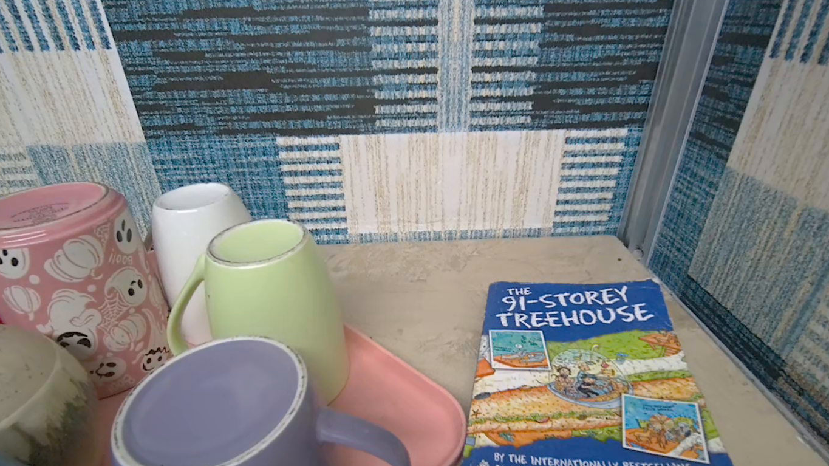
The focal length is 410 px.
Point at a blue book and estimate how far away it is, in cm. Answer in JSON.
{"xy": [591, 420], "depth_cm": 23.0}
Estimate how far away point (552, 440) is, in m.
0.223
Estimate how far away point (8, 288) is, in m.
0.233
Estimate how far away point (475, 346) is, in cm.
32.7
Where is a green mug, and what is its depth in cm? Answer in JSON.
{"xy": [260, 266], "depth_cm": 21.7}
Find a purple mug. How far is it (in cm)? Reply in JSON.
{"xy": [223, 423], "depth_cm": 16.2}
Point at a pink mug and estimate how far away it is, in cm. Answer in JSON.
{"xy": [49, 251], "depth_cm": 23.1}
